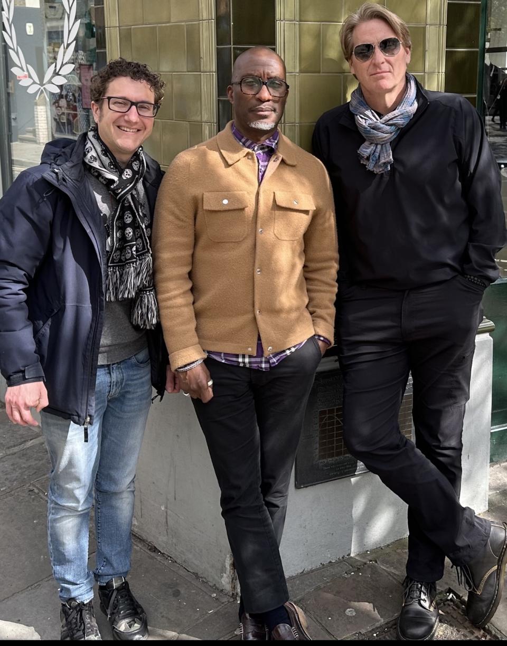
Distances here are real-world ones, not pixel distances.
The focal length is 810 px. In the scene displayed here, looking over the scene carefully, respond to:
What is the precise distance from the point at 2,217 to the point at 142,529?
199cm

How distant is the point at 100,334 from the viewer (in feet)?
9.36

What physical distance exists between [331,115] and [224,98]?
0.44 m

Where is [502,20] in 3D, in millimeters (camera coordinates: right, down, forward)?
(1317, -1599, 4309)

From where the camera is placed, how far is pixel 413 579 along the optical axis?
11.3ft

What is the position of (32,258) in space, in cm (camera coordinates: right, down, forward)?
(-74, -22, 273)

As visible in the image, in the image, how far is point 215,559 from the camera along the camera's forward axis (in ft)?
12.1

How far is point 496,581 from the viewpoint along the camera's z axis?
3385 mm

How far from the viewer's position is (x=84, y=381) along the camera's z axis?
9.36 ft

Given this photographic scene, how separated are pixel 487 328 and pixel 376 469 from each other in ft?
3.74

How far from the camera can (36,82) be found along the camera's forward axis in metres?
4.98

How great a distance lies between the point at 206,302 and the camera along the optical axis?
116 inches

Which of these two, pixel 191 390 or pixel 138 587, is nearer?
pixel 191 390

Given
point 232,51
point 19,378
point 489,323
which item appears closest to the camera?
point 19,378

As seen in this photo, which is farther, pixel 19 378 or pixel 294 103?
pixel 294 103

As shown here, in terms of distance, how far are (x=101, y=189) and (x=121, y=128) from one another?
0.73 ft

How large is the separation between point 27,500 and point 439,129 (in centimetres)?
293

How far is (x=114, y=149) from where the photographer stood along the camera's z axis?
2.87m

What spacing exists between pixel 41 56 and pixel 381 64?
260 centimetres

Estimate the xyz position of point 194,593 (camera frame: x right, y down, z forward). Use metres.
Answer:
(-0.26, 1.22, 3.66)

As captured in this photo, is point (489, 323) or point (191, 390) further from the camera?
point (489, 323)

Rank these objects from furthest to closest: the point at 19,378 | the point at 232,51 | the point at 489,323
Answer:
the point at 489,323, the point at 232,51, the point at 19,378

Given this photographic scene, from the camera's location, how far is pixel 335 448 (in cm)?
374
